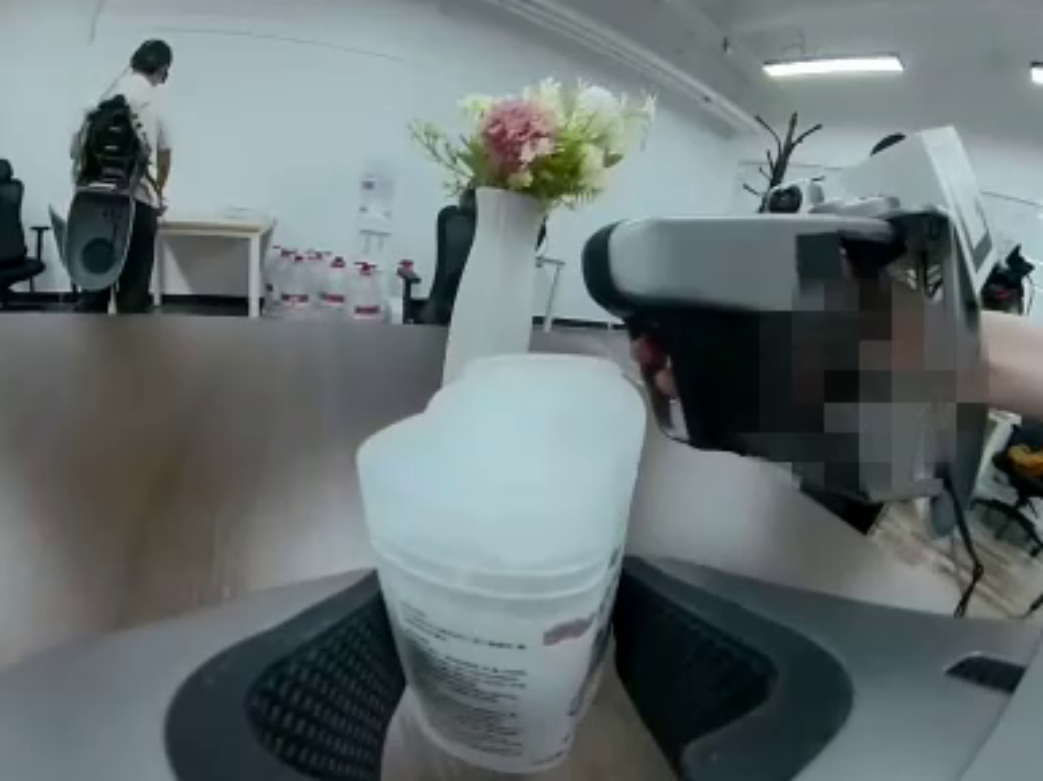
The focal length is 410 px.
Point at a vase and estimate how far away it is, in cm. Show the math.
Location: (490, 314)
Opposite edges: (462, 283), (532, 295)
Span in the image = sqrt((532 - 462)^2 + (295 - 283)^2) = 71 px
True span: about 6.9 cm
Distance from the camera = focal length * true span / span in the image = 410 * 6.9 / 71 = 39.8 cm
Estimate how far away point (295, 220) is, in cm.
270.3
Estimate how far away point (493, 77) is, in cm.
291.9
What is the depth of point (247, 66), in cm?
218.9
